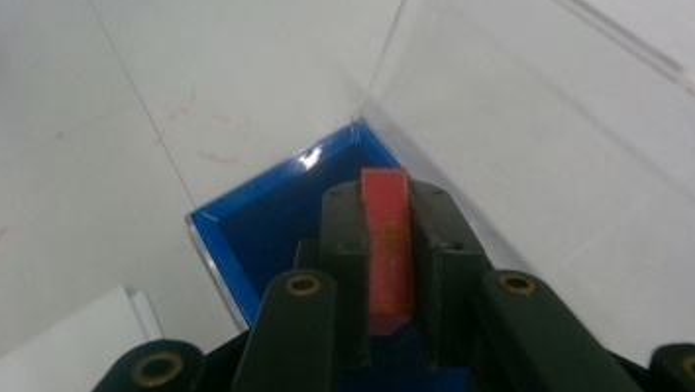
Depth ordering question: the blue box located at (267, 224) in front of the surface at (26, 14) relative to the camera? yep
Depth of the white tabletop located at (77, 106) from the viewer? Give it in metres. 0.22 m
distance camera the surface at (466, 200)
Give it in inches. 7 in
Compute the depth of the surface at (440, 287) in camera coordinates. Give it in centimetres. 8 cm
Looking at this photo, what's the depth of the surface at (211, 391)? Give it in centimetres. 6 cm
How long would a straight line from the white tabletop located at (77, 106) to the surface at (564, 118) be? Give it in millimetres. 244 mm
